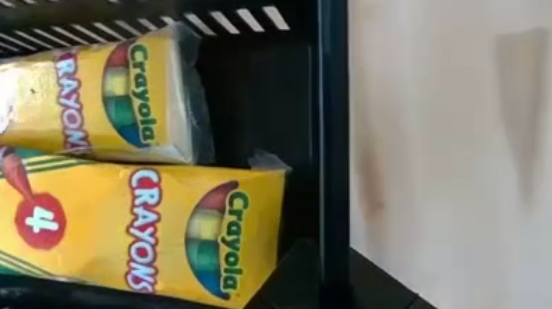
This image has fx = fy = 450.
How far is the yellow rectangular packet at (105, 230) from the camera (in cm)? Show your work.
Physical size ≈ 4.9 cm
Endpoints: (100, 284), (112, 164)
Size in the image = √((112 - 100)² + (284 - 164)²) = 121 px
Distance = focal length × physical size / size in the image = 450 × 4.9 / 121 = 18.2 cm
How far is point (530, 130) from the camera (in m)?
0.283
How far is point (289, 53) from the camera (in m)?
0.190
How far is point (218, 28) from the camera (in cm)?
18.1
